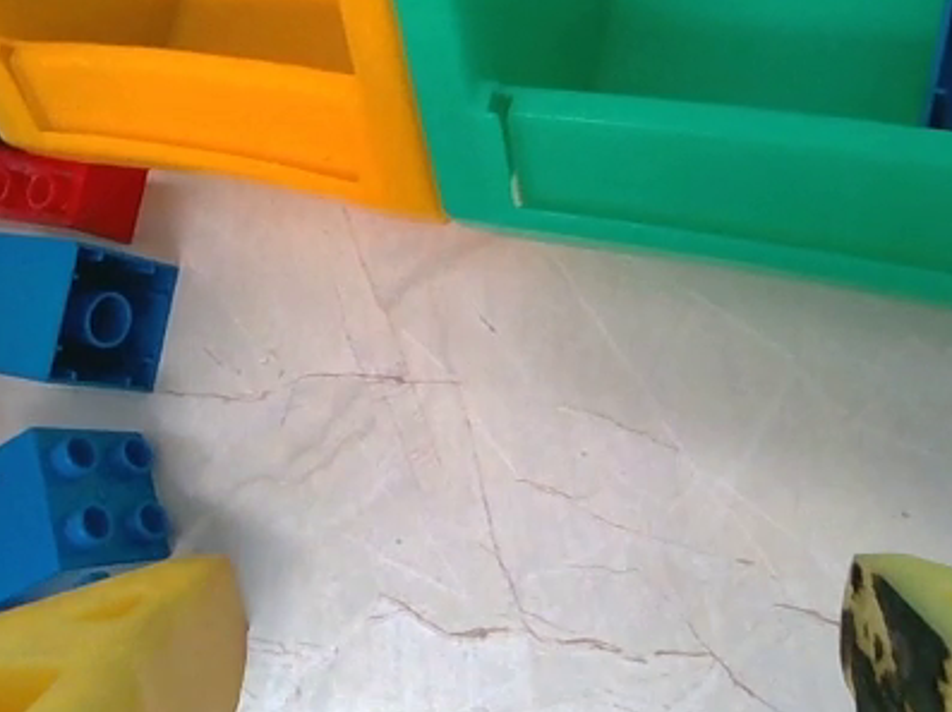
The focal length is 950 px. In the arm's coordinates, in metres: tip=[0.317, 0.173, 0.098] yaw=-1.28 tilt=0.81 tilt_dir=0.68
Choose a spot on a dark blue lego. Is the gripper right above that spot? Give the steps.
Dark blue lego: at (39, 308)
Where the gripper would land: (715, 562)
Gap right in the image ~ -0.140 m
Gap up in the image ~ 0.053 m
Image right, in the arm's axes = (cos(yaw), sin(yaw)) = (cos(-1.28), sin(-1.28)) = (0.287, -0.958)
Image up, in the arm's axes = (-sin(yaw), cos(yaw)) = (0.958, 0.287)
Move = gap right * image right + gap up * image up = -0.140 * (0.287, -0.958) + 0.053 * (0.958, 0.287) = (0.011, 0.149) m
Target = tip + move = (0.317, 0.173) + (0.011, 0.149) = (0.328, 0.322) m
Length of the move = sqrt(0.011**2 + 0.149**2) = 0.149 m
Lined up (within 0.02 m)? 0.149 >= 0.02, so no
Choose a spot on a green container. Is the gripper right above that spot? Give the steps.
Green container: at (667, 1)
Where the gripper would land: (715, 562)
Gap right in the image ~ -0.002 m
Gap up in the image ~ 0.109 m
Image right, in the arm's axes = (cos(yaw), sin(yaw)) = (cos(-1.28), sin(-1.28)) = (0.287, -0.958)
Image up, in the arm's axes = (-sin(yaw), cos(yaw)) = (0.958, 0.287)
Move = gap right * image right + gap up * image up = -0.002 * (0.287, -0.958) + 0.109 * (0.958, 0.287) = (0.104, 0.033) m
Target = tip + move = (0.317, 0.173) + (0.104, 0.033) = (0.421, 0.206) m
Length of the move = sqrt(0.104**2 + 0.033**2) = 0.109 m
Lined up (within 0.02 m)? 0.109 >= 0.02, so no
